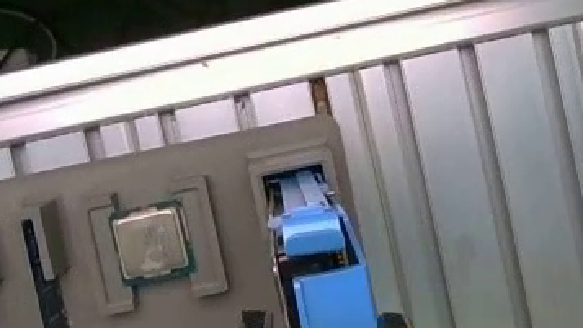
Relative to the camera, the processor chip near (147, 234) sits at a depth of 12 in.
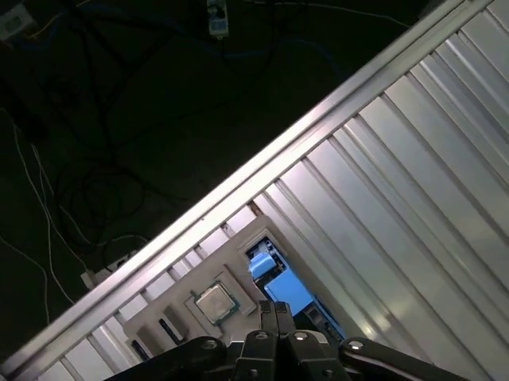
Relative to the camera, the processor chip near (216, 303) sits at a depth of 13 in.
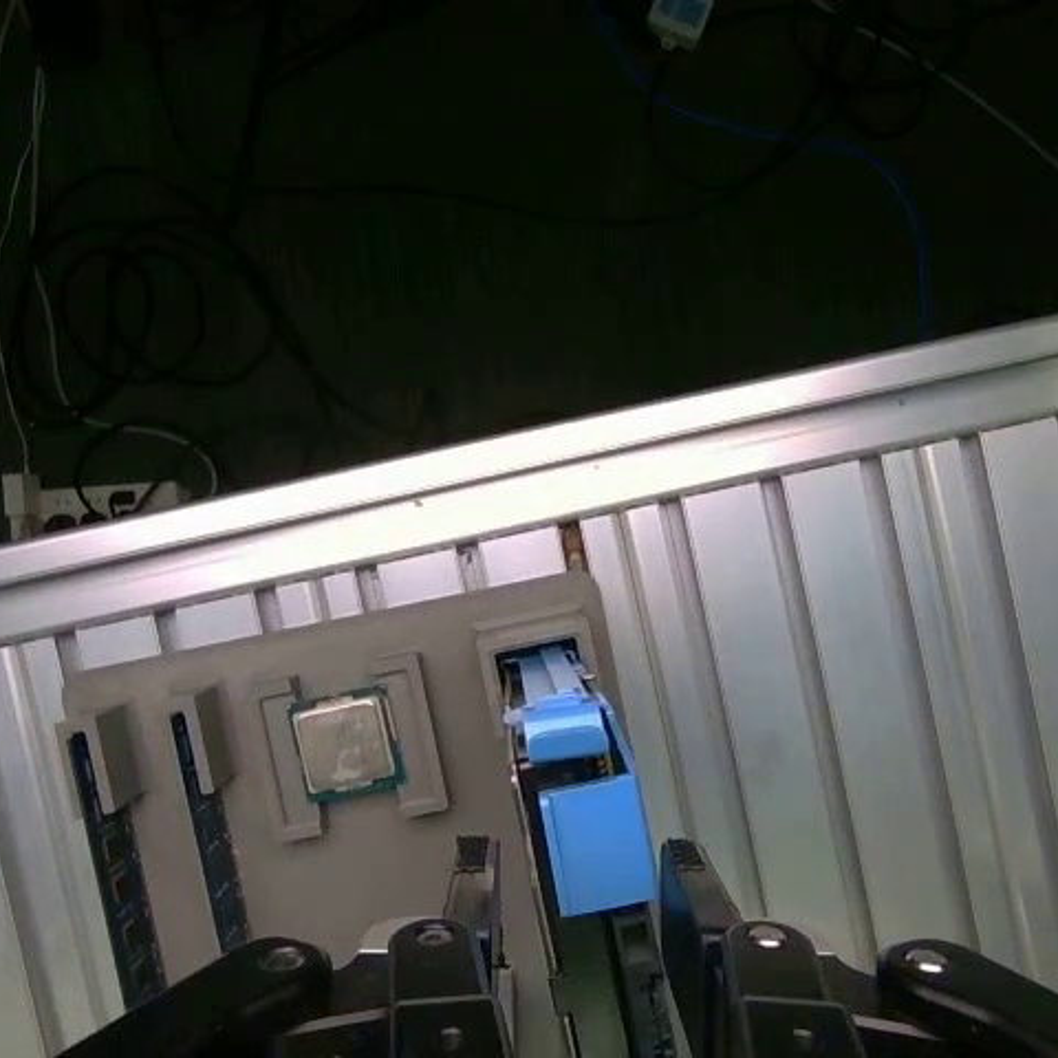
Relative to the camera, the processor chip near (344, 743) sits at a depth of 12 in.
